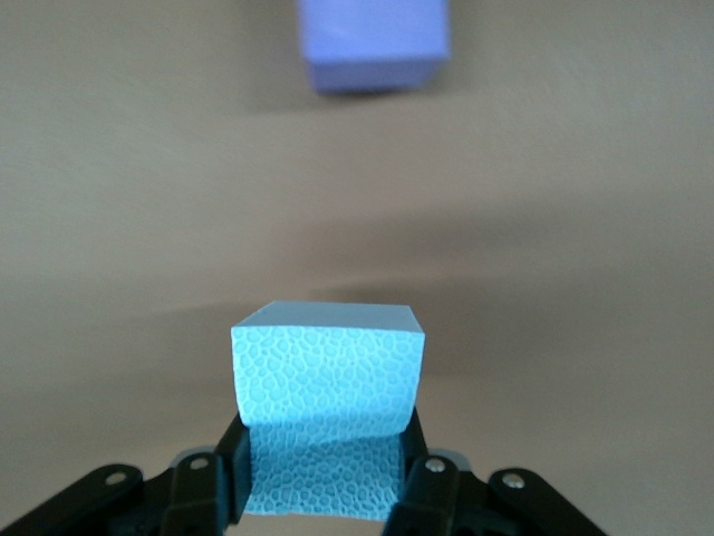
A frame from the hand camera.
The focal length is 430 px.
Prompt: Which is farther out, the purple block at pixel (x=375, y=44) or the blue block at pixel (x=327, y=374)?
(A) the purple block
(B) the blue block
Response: A

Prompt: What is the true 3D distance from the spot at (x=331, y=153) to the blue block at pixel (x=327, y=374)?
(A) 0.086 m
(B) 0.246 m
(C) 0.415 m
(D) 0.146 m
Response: D

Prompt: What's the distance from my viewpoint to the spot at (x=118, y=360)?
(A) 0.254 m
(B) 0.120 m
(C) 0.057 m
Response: A

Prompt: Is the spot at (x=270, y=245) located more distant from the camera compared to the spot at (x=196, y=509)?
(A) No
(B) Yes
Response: B

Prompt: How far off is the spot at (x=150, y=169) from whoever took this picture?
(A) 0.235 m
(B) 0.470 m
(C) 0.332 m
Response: A

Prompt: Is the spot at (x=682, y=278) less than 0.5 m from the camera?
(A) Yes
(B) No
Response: A

